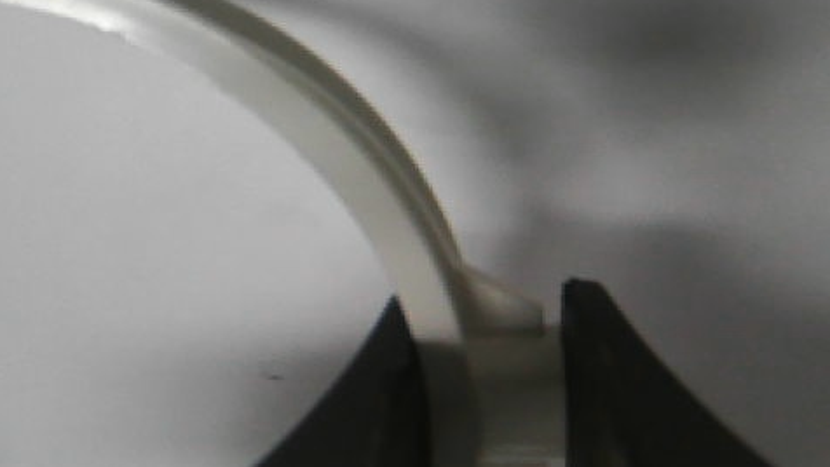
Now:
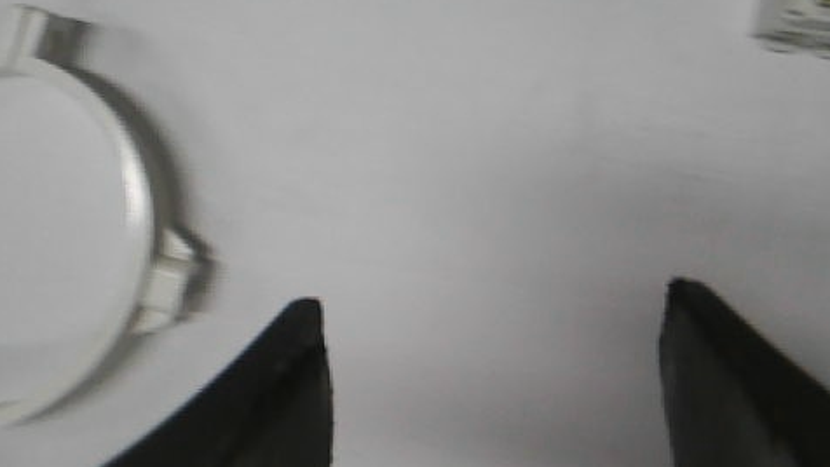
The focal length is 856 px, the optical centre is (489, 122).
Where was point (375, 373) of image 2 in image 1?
hidden
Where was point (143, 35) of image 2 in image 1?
out of view
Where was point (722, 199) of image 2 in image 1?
out of view
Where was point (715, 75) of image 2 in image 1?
out of view
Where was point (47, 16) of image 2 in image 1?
out of view
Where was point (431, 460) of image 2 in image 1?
out of view
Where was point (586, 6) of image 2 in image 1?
out of view
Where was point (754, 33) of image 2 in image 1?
out of view
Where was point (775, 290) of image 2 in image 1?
out of view
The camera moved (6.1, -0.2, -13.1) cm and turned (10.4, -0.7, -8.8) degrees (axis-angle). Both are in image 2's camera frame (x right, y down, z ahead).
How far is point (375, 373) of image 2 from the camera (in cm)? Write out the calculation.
Match in image 1: hidden, so can't triangulate
Depth ≈ 27.8 cm
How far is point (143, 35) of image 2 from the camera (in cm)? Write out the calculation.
Match in image 1: out of view, so can't triangulate
Depth ≈ 29.1 cm
